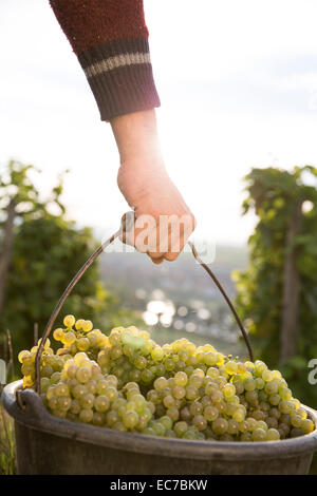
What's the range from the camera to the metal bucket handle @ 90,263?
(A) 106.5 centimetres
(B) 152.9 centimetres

A

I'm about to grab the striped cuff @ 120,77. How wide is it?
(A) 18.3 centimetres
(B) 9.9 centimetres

B

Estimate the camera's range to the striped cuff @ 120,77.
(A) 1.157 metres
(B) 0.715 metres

A

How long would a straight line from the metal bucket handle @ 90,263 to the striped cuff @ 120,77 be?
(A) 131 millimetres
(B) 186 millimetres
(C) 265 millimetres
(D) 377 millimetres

C

